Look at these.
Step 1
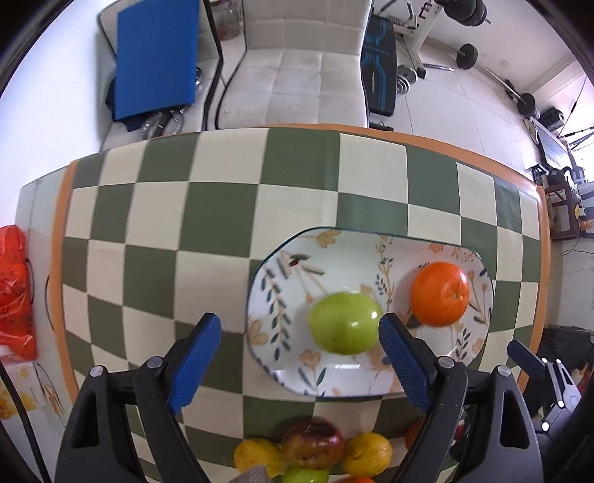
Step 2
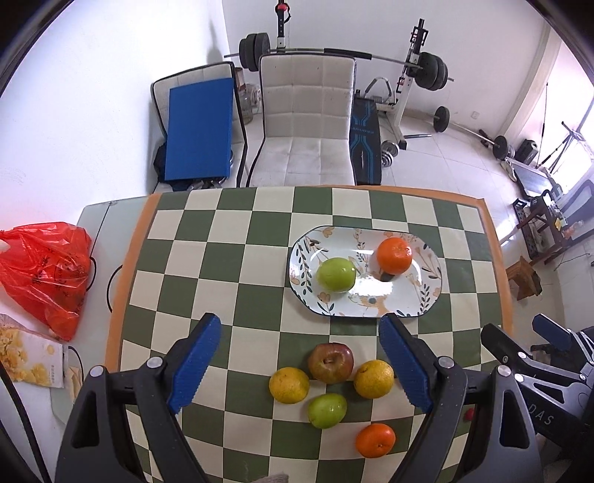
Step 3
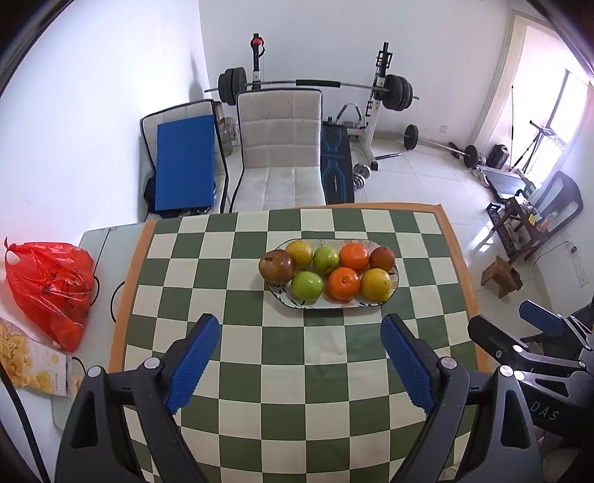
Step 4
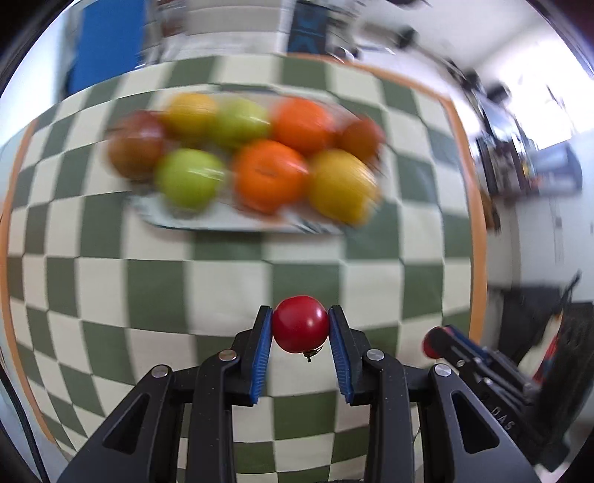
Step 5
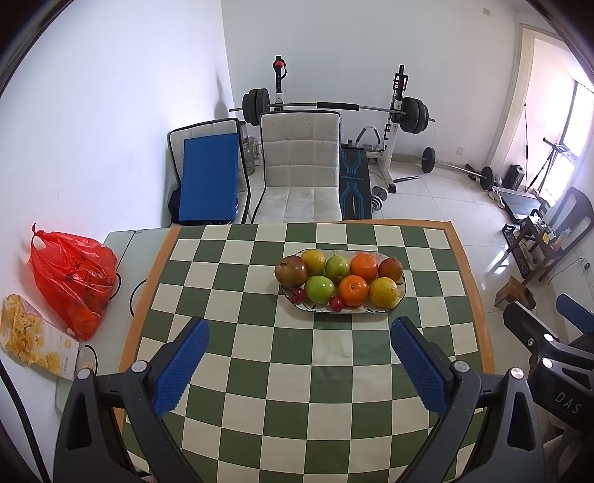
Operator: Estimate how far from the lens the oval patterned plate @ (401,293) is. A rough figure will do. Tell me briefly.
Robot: The oval patterned plate @ (401,293) sits 46 cm from the camera.
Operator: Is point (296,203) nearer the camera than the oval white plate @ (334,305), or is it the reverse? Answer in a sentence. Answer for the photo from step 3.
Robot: Of the oval white plate @ (334,305) and point (296,203), the one nearer the lens is the oval white plate @ (334,305).
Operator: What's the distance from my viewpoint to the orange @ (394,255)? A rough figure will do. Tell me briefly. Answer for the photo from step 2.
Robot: The orange @ (394,255) lies at roughly 35 cm from the camera.
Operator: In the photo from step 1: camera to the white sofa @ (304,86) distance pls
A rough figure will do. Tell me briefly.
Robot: The camera depth at the white sofa @ (304,86) is 55 cm.
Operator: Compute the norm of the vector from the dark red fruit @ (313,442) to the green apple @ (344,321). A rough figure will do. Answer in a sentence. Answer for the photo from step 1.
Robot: The 3D distance between the dark red fruit @ (313,442) and the green apple @ (344,321) comes to 13 cm.
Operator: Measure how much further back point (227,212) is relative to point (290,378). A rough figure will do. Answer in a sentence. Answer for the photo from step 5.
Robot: The camera's distance to point (227,212) is greater than its distance to point (290,378) by 65 cm.
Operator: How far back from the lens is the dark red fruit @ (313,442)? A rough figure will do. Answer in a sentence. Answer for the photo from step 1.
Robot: Relative to the camera, the dark red fruit @ (313,442) sits at a depth of 16 cm.
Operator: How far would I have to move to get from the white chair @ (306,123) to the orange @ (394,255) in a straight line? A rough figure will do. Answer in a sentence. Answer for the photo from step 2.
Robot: The distance from the white chair @ (306,123) to the orange @ (394,255) is 84 cm.
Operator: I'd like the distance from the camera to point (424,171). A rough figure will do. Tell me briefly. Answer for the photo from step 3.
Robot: Point (424,171) appears at a camera distance of 190 cm.
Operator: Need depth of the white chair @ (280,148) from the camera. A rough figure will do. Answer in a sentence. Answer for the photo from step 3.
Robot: Along the camera's viewing axis, the white chair @ (280,148) is 106 cm out.
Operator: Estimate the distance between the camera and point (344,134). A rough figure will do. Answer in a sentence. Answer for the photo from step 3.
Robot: The estimated depth of point (344,134) from the camera is 175 cm.
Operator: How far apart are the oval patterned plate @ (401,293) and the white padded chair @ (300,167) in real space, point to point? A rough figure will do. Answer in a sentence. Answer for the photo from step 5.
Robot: From the oval patterned plate @ (401,293) to the white padded chair @ (300,167) it is 90 cm.
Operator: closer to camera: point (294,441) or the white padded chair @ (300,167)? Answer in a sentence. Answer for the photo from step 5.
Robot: Of point (294,441) and the white padded chair @ (300,167), nearest the camera position is point (294,441).
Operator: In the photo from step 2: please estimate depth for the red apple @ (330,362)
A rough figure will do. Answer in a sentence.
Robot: Along the camera's viewing axis, the red apple @ (330,362) is 28 cm out.
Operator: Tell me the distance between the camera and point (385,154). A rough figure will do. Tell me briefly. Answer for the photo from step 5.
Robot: The distance between the lens and point (385,154) is 195 cm.
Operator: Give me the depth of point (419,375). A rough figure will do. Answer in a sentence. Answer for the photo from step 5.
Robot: Seen from the camera, point (419,375) lies at a depth of 7 cm.
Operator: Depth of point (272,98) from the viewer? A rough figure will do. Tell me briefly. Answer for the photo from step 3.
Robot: The camera is separated from point (272,98) by 86 cm.
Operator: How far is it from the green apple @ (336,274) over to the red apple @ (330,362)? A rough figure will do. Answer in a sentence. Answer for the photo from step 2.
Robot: The green apple @ (336,274) and the red apple @ (330,362) sit about 13 cm from each other.
